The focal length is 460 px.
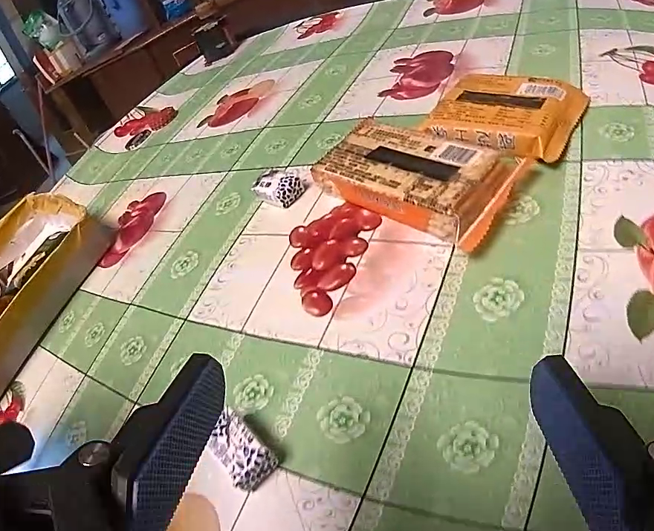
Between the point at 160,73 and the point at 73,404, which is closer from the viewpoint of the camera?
the point at 73,404

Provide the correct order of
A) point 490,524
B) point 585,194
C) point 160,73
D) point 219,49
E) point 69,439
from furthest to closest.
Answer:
point 160,73 → point 219,49 → point 69,439 → point 585,194 → point 490,524

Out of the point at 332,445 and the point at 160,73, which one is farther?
the point at 160,73

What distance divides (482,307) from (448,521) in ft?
0.300

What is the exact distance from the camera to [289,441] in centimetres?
18.1

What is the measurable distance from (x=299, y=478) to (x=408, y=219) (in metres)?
0.137

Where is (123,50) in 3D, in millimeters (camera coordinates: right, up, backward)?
(-753, 751, -1405)

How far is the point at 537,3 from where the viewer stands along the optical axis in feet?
1.249

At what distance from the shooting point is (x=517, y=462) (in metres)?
0.139

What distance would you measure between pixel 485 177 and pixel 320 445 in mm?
146

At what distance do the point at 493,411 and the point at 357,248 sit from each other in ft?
0.377

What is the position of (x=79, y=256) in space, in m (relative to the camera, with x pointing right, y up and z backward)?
(-0.199, 0.004, -0.330)

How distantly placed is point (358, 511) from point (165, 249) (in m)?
0.232

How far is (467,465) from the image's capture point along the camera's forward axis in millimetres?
147

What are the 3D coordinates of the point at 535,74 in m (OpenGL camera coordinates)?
(0.153, 0.141, -0.293)

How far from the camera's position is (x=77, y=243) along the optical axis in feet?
1.070

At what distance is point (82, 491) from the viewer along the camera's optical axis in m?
0.066

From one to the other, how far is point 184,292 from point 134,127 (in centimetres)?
38.6

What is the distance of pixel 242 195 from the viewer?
0.323m

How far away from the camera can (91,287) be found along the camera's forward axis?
0.328 metres

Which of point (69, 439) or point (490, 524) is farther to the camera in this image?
point (69, 439)

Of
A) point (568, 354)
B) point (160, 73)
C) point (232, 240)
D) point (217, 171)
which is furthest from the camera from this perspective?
point (160, 73)

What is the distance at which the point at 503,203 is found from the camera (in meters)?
0.211
